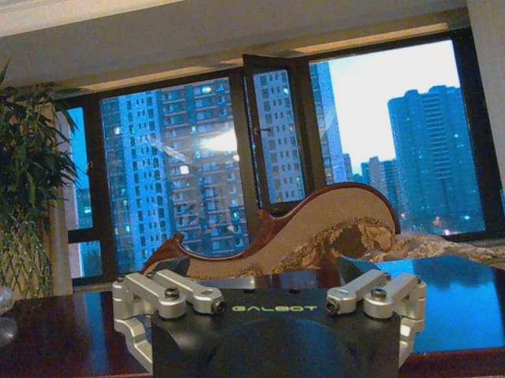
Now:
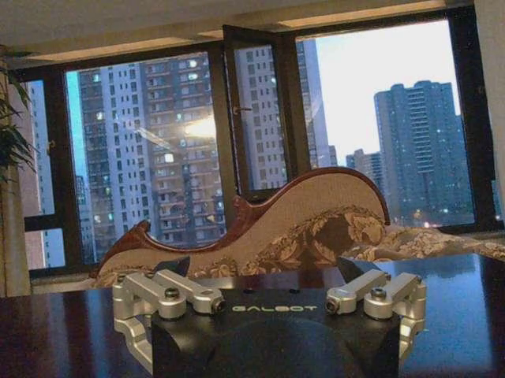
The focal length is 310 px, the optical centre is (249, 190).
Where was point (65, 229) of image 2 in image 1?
[102, 241]
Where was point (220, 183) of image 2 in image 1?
[239, 196]
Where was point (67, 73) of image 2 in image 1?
[104, 100]
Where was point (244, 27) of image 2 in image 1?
[261, 54]
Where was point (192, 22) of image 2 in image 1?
[216, 53]
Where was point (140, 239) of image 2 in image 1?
[175, 249]
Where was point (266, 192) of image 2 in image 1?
[285, 204]
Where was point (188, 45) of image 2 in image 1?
[211, 72]
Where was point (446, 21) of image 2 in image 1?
[450, 41]
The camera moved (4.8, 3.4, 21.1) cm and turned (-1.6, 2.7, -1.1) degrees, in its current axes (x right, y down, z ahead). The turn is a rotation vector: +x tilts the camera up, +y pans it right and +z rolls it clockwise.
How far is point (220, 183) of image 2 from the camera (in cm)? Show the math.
Same point in image 1: (239, 196)
Lens distortion: small
Corrected for the turn = (239, 196) rotated by (1.6, -2.7, 1.1) degrees = (224, 187)
Shift in x = 224 − 220 = 4 px, too small to triangulate
Depth ≈ 249.2 cm
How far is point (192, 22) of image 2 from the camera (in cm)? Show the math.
Same point in image 1: (216, 53)
Lens distortion: small
Corrected for the turn = (216, 53) rotated by (1.6, -2.7, 1.1) degrees = (203, 41)
Shift in y = 41 − 22 = 19 px
Pixels from centre = 41 − 190 = -149 px
Depth = (focal length × move down − pixels from centre × move ahead) ÷ shift = (310 × 3.4 − (-149) × 21.1) ÷ 19 = (1054 − (-3143.9)) ÷ 19 = 4197.9 ÷ 19 = 220.9 cm
